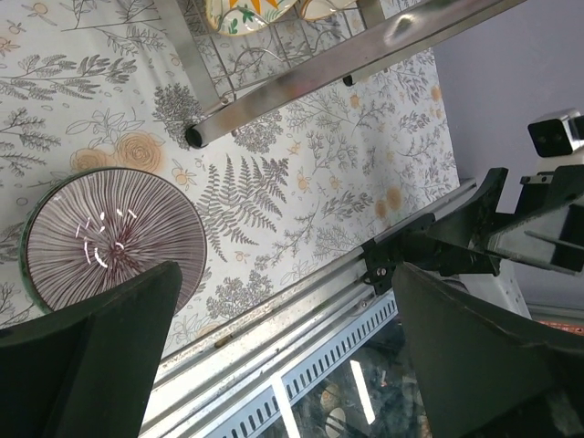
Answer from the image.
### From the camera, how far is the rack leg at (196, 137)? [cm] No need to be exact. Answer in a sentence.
I'd say 34 cm.

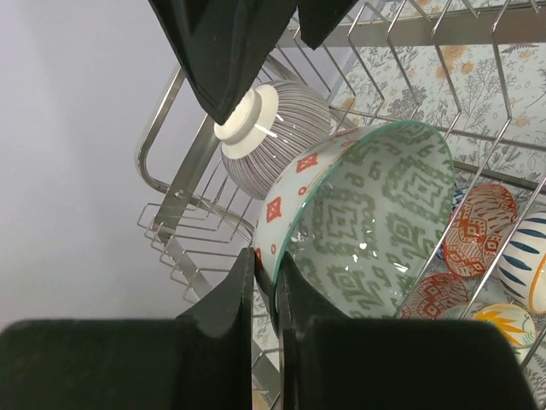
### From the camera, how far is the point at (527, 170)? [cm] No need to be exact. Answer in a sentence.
I'd say 46 cm.

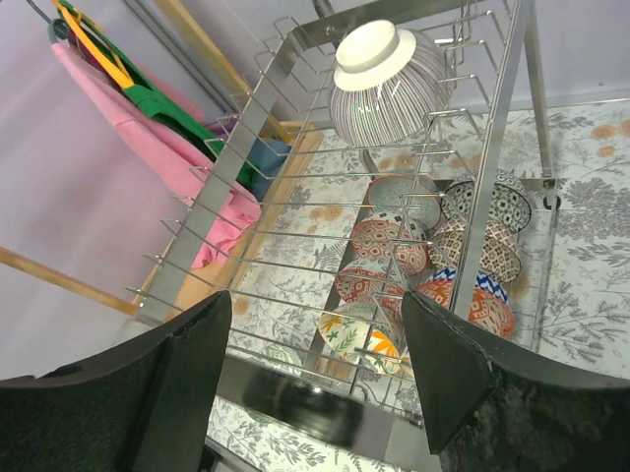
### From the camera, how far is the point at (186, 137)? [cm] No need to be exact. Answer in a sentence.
I'd say 65 cm.

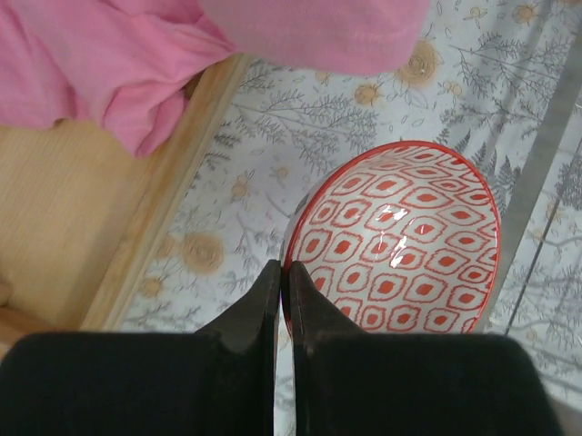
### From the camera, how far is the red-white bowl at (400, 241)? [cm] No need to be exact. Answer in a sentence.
I'd say 18 cm.

